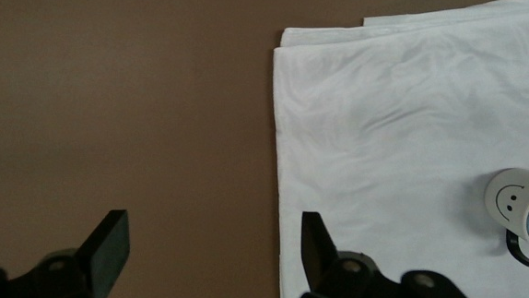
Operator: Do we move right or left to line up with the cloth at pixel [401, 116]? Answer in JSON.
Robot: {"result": "right"}
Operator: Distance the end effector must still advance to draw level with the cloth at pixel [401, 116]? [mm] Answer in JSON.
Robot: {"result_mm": 348}
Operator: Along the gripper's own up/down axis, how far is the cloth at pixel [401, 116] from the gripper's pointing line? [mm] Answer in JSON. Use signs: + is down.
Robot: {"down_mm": -15}
